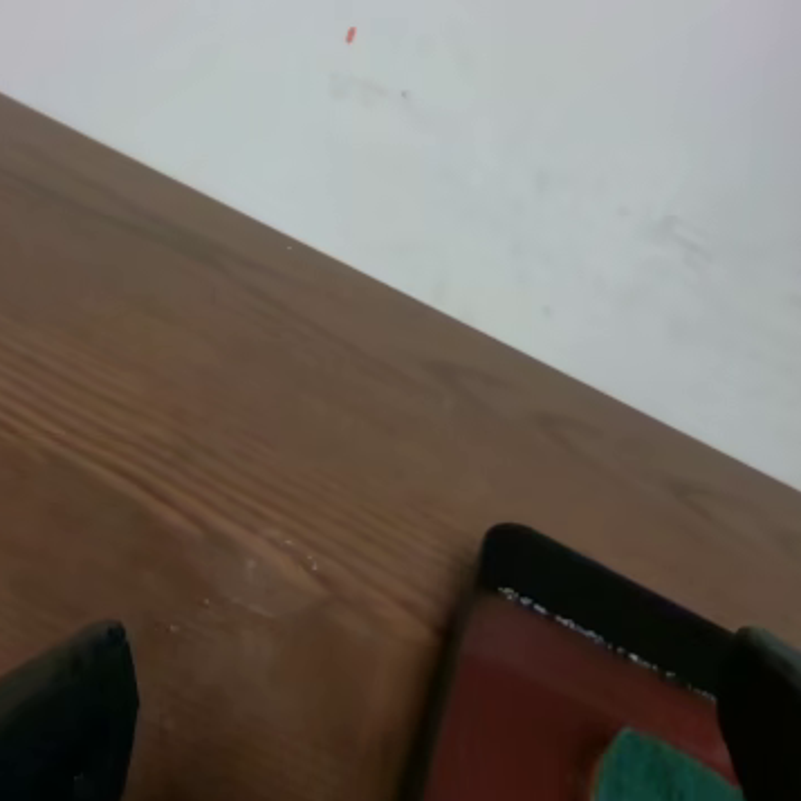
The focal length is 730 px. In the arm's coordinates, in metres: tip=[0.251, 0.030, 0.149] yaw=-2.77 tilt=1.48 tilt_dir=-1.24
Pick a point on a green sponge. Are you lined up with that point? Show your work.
Green sponge: at (651, 775)
Where the gripper would land if it went straight down: below the image
Offset right in the image: about 0.152 m
Offset up in the image: about 0.094 m
Image right, in the arm's axes = (cos(yaw), sin(yaw)) = (cos(-2.77), sin(-2.77)) = (-0.932, -0.363)
Image up, in the arm's axes = (-sin(yaw), cos(yaw)) = (0.363, -0.932)
Move = offset right * image right + offset up * image up = 0.152 * (-0.932, -0.363) + 0.094 * (0.363, -0.932) = (-0.108, -0.143) m
New position = tip + move = (0.251, 0.030) + (-0.108, -0.143) = (0.143, -0.113) m
Distance to move = sqrt((-0.108)^2 + (-0.143)^2) = 0.179 m
Lined up (within 0.02 m)? 0.179 >= 0.02, so no
